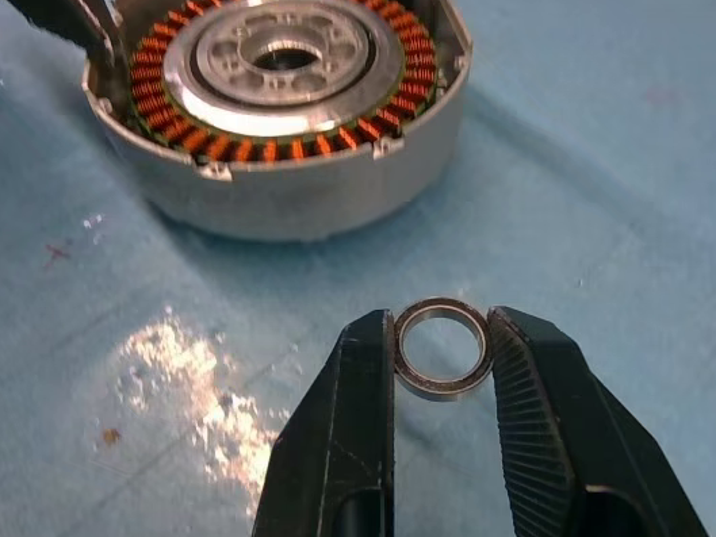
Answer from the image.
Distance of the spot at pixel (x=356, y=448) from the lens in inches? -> 2.5
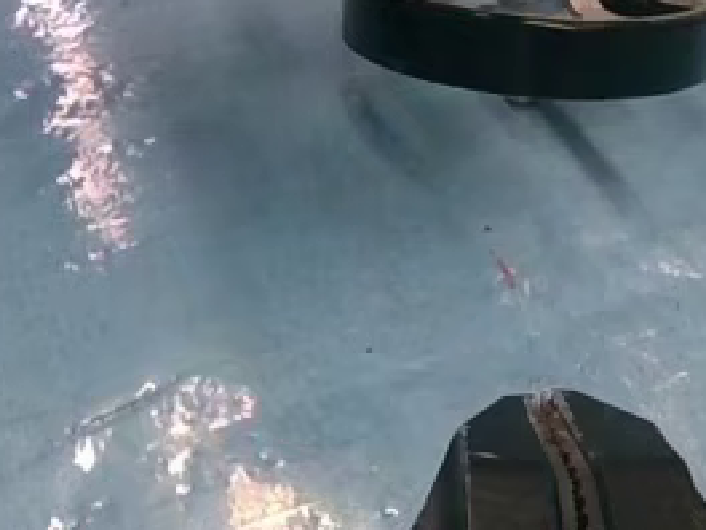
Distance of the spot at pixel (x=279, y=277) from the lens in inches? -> 8.2
